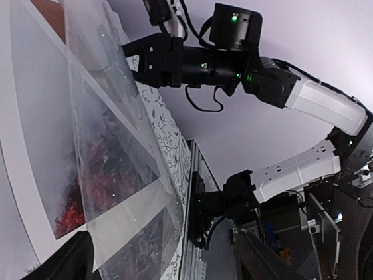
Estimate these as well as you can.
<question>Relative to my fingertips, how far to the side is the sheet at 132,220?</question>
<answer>Roughly 4 centimeters left for the sheet at 132,220.</answer>
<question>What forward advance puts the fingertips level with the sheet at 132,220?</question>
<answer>Estimated 14 centimeters.</answer>
